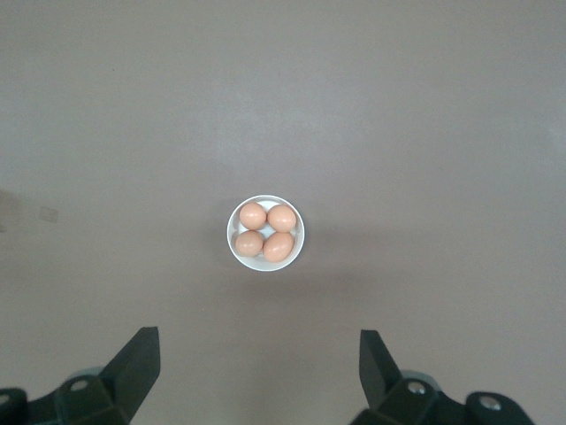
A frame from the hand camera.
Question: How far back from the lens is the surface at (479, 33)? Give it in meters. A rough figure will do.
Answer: 0.53 meters.

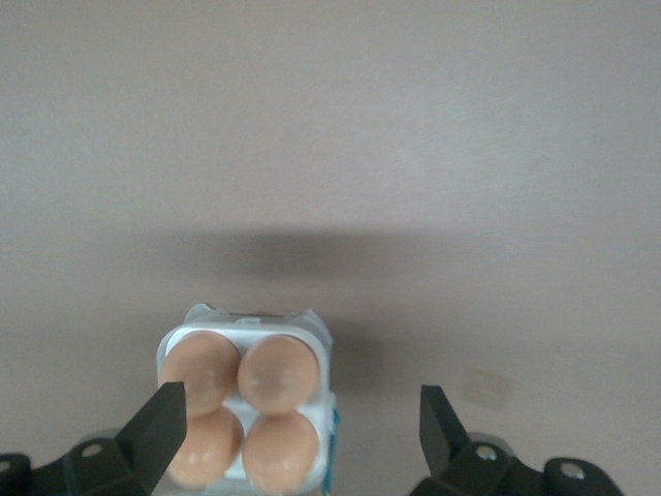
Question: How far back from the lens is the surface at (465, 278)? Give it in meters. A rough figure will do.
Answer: 0.25 meters.

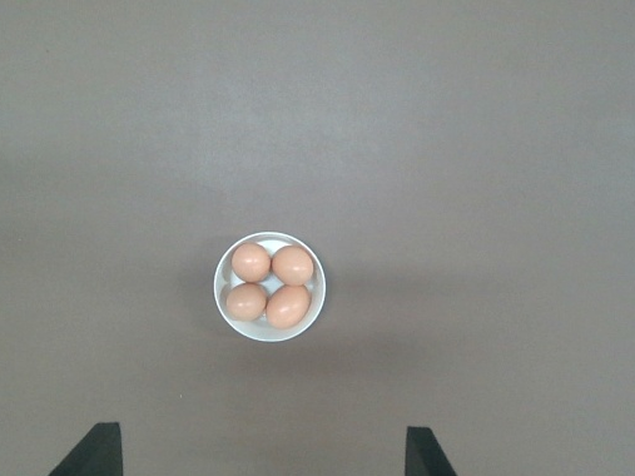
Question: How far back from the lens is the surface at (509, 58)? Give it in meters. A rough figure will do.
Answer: 0.54 meters.

